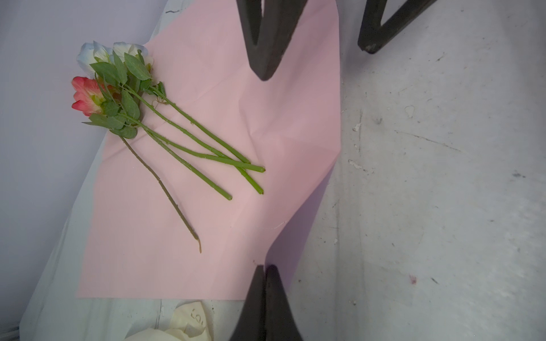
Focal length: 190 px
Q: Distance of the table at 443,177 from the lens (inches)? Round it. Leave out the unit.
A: 5
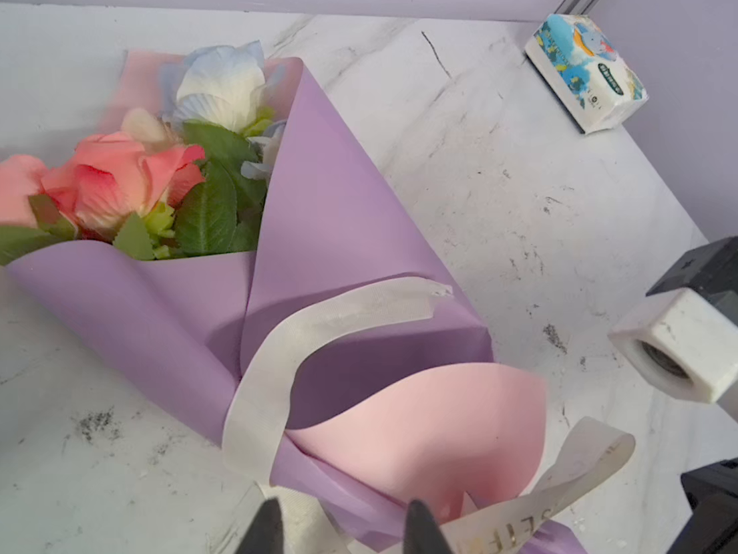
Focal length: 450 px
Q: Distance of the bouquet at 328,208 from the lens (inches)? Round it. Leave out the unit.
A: 10
